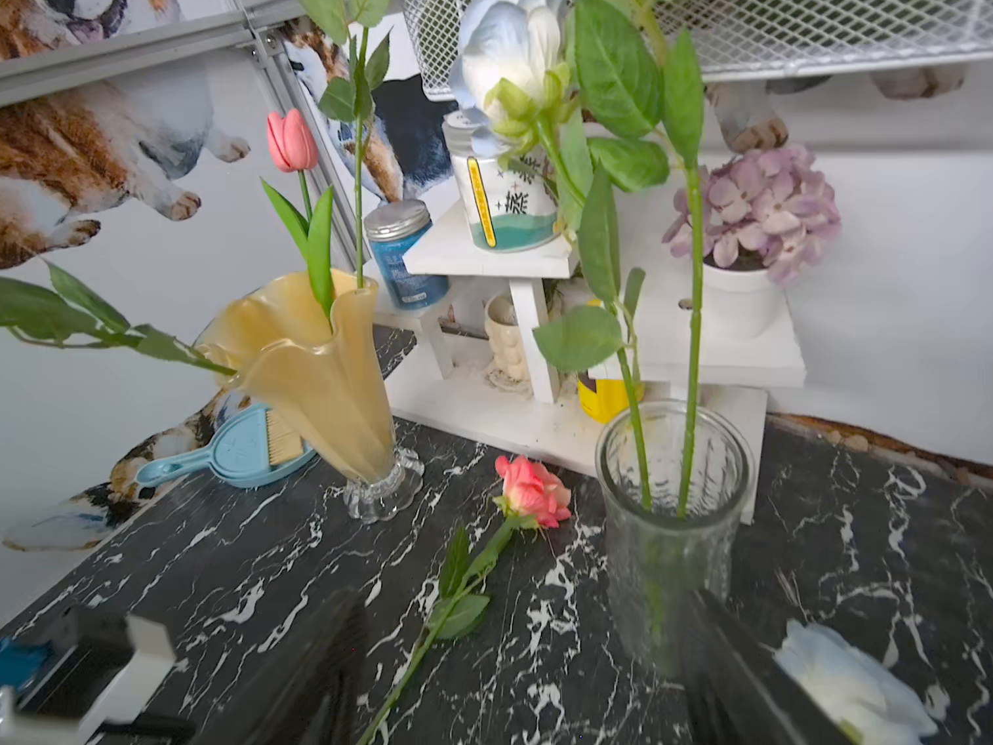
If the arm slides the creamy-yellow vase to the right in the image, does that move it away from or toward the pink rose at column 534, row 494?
toward
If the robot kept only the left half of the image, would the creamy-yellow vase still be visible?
yes
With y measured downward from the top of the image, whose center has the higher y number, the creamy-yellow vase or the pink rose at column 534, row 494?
the pink rose
